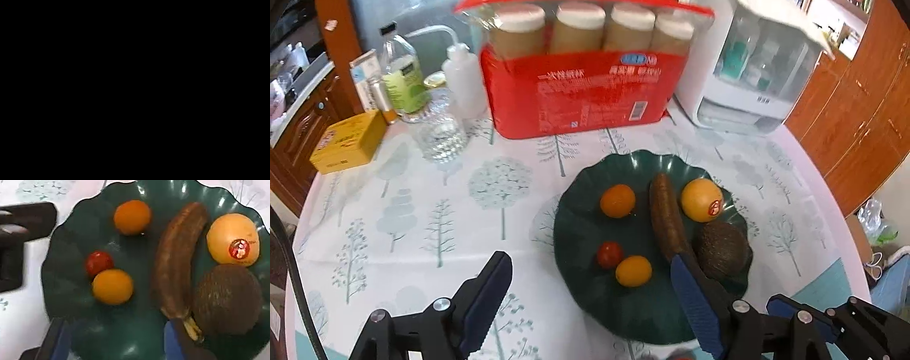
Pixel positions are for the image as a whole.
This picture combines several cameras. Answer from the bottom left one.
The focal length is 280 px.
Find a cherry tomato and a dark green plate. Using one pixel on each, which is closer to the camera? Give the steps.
Cherry tomato: pixel (99, 262), depth ≈ 26.5 cm
Dark green plate: pixel (128, 354), depth ≈ 22.8 cm
Compare the depths: 22.8 < 26.5
Closer to the camera: dark green plate
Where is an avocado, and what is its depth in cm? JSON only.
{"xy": [226, 300], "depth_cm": 19.9}
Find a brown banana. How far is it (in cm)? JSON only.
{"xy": [177, 258], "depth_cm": 24.2}
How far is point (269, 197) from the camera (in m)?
0.331
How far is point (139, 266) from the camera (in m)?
0.282
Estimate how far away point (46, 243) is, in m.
0.319
